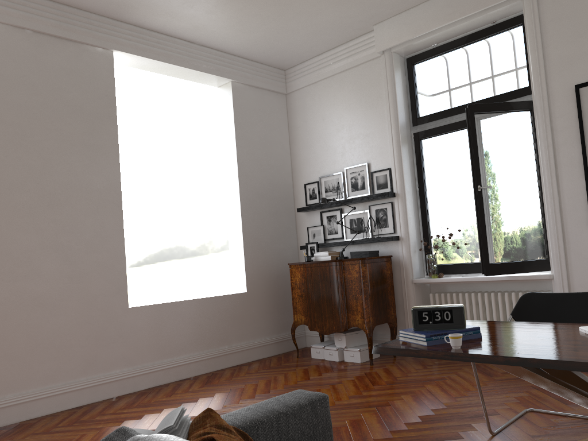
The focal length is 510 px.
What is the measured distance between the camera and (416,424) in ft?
11.9

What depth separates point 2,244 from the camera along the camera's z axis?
458 centimetres

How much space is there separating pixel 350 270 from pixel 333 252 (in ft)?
1.92

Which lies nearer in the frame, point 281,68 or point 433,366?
point 433,366

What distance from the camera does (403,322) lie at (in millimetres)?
6100

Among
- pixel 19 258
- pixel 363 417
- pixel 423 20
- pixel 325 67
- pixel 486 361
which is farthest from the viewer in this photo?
pixel 325 67

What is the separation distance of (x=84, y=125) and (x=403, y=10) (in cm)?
376

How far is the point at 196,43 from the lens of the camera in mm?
6274

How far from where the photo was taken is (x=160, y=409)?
4.58m

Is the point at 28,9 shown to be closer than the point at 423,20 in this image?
Yes

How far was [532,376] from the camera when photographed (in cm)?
245

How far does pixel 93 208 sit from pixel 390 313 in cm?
349

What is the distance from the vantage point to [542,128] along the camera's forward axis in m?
4.95

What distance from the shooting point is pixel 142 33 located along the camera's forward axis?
576cm

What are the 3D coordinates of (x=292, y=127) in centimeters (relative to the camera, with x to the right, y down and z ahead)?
(-2, -151, 734)

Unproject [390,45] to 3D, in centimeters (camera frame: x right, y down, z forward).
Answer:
(113, -220, 601)

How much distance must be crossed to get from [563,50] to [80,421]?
18.2ft

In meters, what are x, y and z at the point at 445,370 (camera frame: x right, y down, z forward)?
(1.54, 1.41, 5.17)

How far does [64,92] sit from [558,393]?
4.96 meters

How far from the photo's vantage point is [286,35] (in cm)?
625

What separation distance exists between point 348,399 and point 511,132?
10.3ft

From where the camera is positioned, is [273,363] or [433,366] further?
[273,363]

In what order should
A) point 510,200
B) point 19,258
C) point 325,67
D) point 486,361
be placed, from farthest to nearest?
point 325,67 → point 510,200 → point 19,258 → point 486,361
